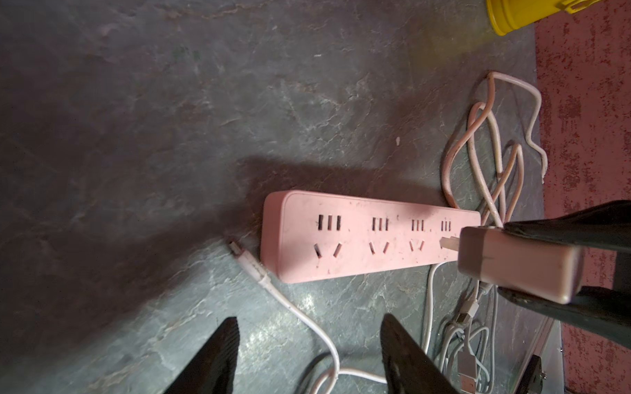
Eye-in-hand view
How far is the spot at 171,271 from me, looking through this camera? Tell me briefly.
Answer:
About 10.9 centimetres from the camera.
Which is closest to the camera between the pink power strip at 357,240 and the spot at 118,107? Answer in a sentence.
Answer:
It looks like the spot at 118,107 is nearer.
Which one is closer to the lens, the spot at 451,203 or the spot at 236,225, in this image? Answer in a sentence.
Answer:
The spot at 236,225 sits closer.
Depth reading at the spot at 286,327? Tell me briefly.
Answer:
Approximately 14.7 centimetres.
